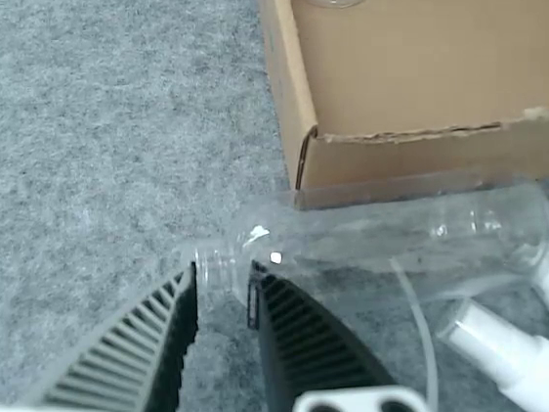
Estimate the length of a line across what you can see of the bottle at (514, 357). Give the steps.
True span ≈ 1.9 cm
Endpoints: (496, 382), (531, 335)
Span in the image = √((531 − 496)² + (382 − 335)²) = 59 px
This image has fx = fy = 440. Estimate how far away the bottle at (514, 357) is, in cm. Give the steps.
Depth = focal length × true span / span in the image = 440 × 1.9 / 59 = 14.2 cm
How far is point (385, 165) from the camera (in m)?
0.15
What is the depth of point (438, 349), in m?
0.16
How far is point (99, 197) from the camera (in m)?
0.19
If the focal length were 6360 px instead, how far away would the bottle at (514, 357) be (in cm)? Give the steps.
Depth = focal length × true span / span in the image = 6360 × 1.9 / 59 = 204.8 cm
